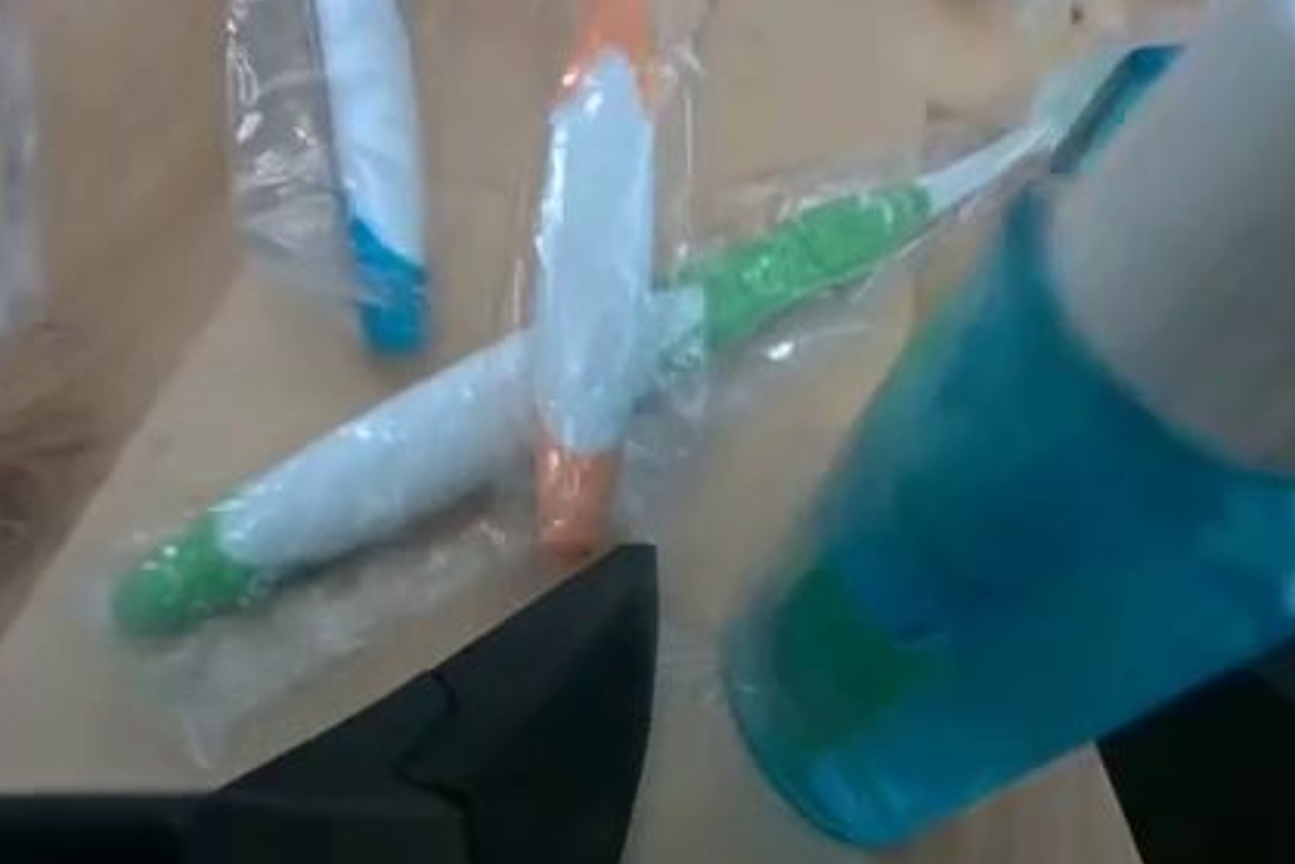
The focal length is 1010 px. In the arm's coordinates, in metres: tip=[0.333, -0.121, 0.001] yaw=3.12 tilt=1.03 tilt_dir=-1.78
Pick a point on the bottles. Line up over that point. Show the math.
Bottles: pixel (1027, 509)
Spot straight below the gripper: (876, 568)
Error right in the image: about -0.009 m (measured parallel to the ground, though from here the point appears right of the landing spot)
Error up in the image: about -0.019 m (measured parallel to the ground, though from here the point appears above the landing spot)
Image right, in the arm's axes = (cos(yaw), sin(yaw)) = (cos(3.12), sin(3.12)) = (-1.000, 0.022)
Image up, in the arm's axes = (-sin(yaw), cos(yaw)) = (-0.022, -1.000)
Move = error right * image right + error up * image up = -0.009 * (-1.000, 0.022) + (-0.019) * (-0.022, -1.000) = (0.009, 0.019) m
Target = tip + move = (0.333, -0.121) + (0.009, 0.019) = (0.342, -0.102) m
Length of the move = sqrt(0.009^2 + 0.019^2) = 0.021 m
Lined up before moving (within 0.02 m)? 0.021 >= 0.02, so no
